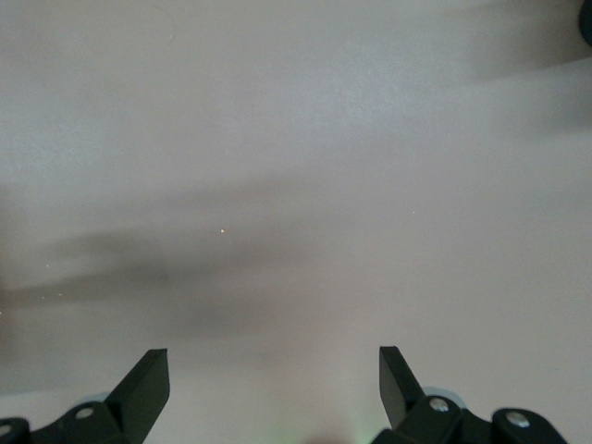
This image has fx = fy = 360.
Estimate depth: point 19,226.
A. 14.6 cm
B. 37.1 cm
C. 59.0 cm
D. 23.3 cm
C.
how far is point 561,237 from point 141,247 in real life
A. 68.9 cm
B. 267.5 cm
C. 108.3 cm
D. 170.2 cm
A.
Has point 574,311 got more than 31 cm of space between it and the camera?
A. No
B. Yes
B.
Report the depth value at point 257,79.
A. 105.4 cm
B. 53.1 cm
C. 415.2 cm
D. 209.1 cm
B.
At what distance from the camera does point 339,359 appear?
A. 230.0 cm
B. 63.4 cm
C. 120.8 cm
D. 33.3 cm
B.
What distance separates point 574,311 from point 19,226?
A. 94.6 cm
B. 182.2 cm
A.
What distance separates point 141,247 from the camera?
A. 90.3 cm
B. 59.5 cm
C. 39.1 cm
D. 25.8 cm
B.
